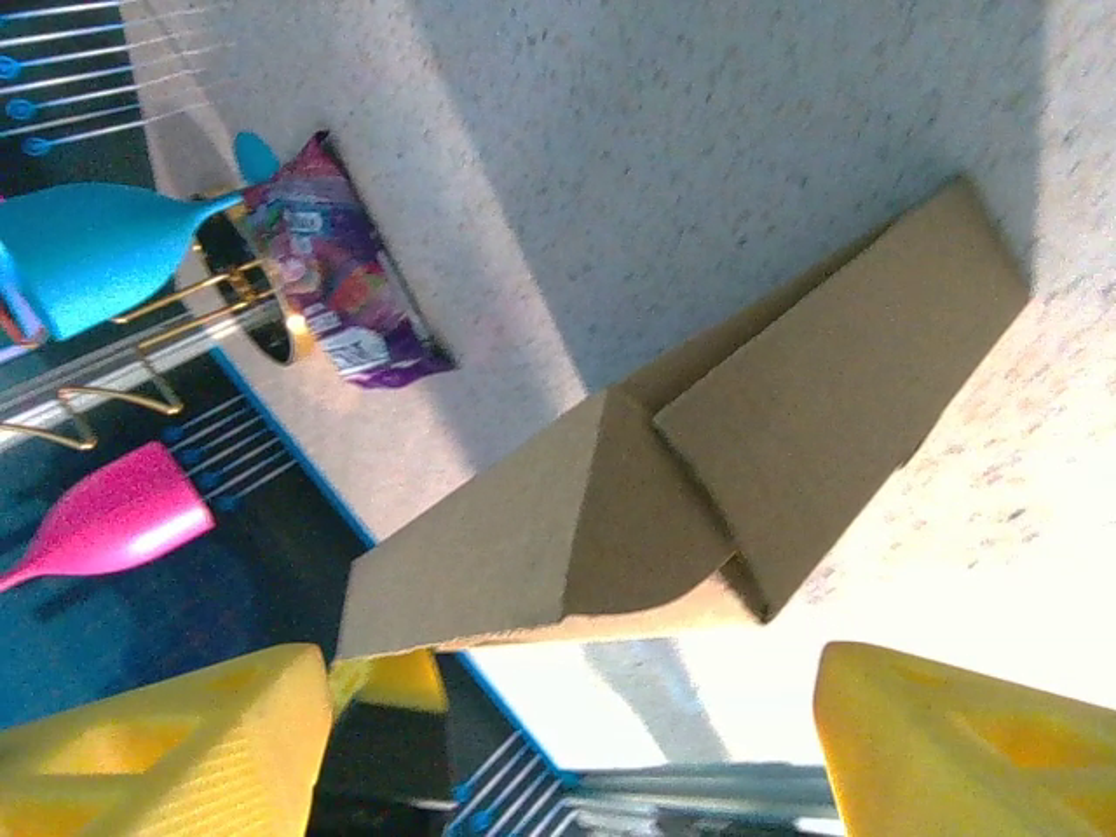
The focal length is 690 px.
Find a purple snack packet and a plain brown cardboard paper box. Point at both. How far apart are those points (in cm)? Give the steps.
Purple snack packet: at (311, 231), depth ≈ 40.3 cm
Plain brown cardboard paper box: at (687, 496), depth ≈ 11.6 cm
Gap across the image ≈ 21.2 cm
Depth gap = 40.3 - 11.6 = 28.7 cm
Distance = sqrt(gap across the image^2 + depth gap^2) = sqrt(21.2^2 + 28.7^2) = 35.7 cm
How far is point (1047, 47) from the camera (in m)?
0.16
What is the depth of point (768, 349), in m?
0.13
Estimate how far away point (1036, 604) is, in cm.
23.8
